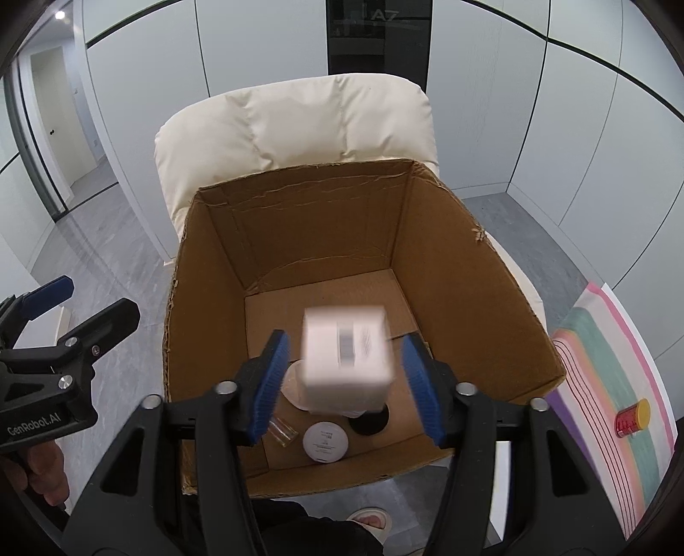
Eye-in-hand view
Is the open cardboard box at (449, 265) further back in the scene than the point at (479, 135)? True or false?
false
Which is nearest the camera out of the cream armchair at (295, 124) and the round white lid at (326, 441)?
It looks like the round white lid is nearer.
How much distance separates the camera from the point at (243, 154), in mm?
Somewhere near 385 mm.
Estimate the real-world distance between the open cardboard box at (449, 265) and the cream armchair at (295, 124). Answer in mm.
approx 335 mm
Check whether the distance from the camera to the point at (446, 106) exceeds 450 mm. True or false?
true
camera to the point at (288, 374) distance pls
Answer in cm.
That's 32.1 cm.
